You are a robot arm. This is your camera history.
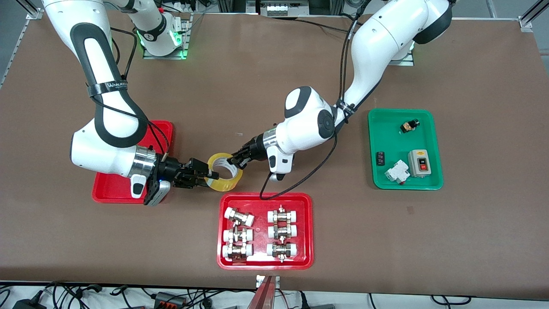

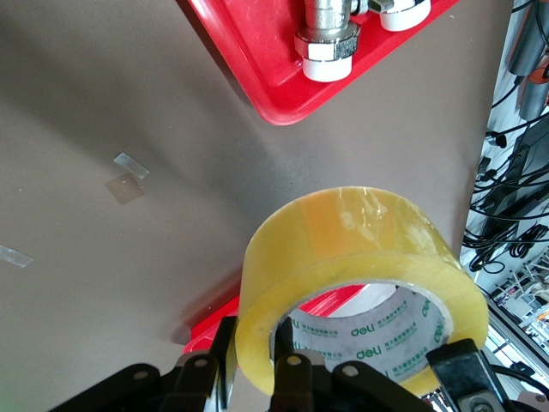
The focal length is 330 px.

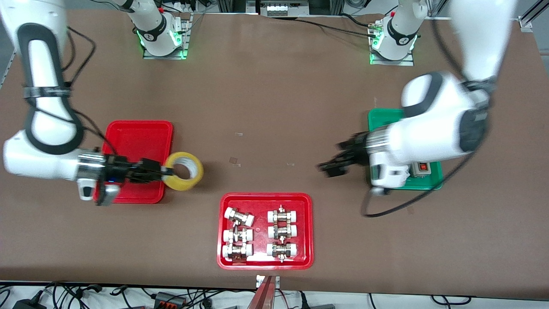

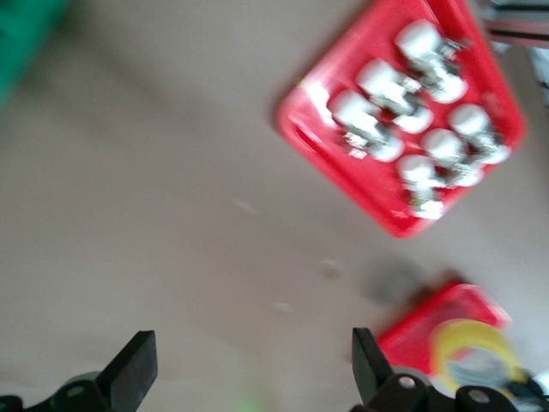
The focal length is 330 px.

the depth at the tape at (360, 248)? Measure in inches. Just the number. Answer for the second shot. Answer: 4.6
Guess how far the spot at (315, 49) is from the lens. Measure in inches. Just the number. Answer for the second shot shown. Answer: 9.8
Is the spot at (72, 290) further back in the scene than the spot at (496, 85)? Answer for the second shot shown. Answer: No
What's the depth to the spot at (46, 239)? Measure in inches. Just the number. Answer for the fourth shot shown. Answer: 18.1
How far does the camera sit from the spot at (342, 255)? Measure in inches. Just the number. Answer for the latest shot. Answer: 23.8
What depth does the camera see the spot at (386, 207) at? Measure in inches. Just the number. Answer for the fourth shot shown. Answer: 22.1
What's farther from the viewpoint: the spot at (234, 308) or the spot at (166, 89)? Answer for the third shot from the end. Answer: spot at (234, 308)
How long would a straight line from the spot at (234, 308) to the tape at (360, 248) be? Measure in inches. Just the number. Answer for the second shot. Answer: 16.0
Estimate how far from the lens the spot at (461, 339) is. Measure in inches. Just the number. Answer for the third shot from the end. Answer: 5.6
